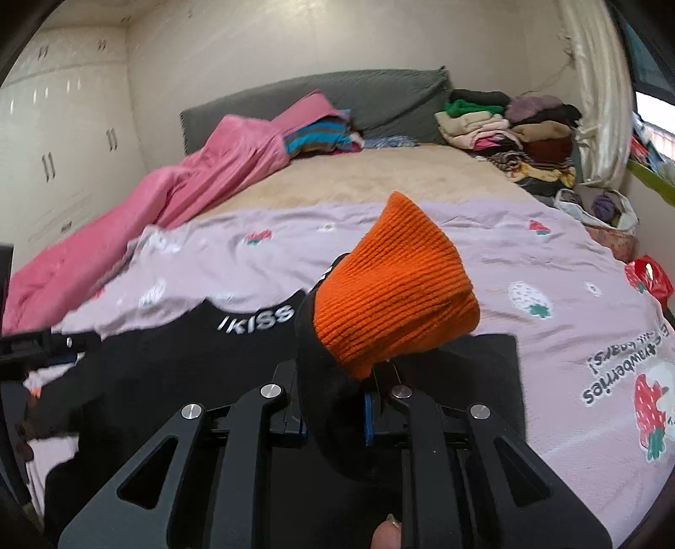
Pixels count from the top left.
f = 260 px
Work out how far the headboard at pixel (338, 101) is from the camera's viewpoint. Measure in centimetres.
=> 155.7
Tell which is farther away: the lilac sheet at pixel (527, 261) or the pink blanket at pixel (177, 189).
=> pink blanket
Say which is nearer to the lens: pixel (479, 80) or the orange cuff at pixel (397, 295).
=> orange cuff at pixel (397, 295)
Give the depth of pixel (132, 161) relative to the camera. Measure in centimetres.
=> 187.1
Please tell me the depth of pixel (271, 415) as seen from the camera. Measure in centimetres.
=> 6.8
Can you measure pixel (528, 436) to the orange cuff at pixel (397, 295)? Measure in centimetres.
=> 20.7
